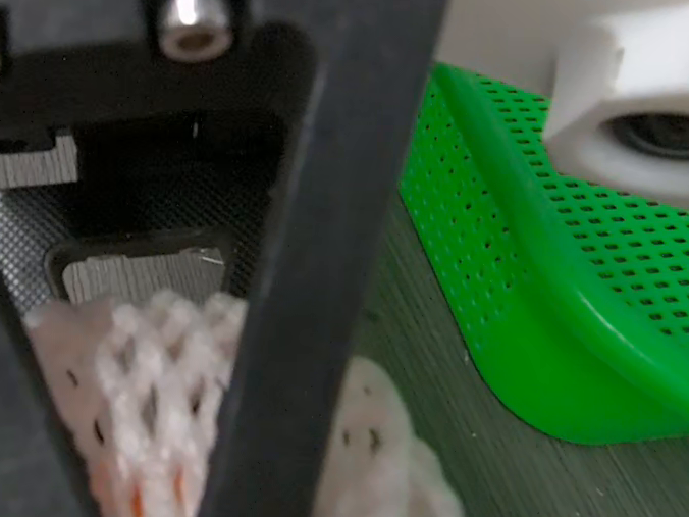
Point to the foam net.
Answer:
[161,417]

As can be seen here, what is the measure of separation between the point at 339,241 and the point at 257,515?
23mm

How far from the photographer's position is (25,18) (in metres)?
0.054

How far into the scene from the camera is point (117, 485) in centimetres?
6.5

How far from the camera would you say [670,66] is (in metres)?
0.109

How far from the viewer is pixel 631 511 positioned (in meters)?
0.289

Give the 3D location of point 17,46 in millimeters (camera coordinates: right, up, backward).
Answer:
(-29, 17, -54)

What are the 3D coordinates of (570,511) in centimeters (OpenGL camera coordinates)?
(7.2, -8.0, -28.0)

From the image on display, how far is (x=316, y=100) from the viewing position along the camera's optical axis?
6.1cm

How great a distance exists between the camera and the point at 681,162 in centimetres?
13.0

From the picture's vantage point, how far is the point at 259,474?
62 millimetres

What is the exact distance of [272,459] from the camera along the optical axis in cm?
6.3
